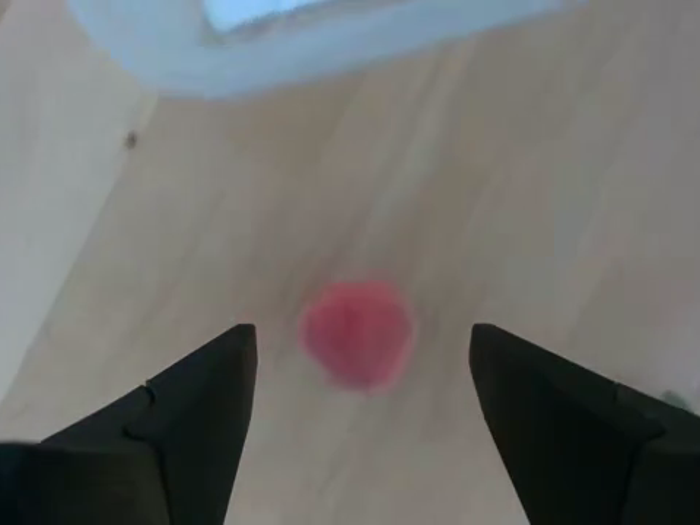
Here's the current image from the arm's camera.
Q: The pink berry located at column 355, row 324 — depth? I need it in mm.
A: 140 millimeters
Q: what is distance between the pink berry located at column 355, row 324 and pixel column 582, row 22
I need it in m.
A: 0.109 meters
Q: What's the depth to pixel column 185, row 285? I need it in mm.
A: 134 millimeters
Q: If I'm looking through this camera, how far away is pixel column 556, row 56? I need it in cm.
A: 13.9 centimeters
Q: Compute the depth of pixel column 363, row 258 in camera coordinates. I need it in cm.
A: 13.9 centimeters
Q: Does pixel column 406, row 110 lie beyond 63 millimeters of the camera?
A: Yes
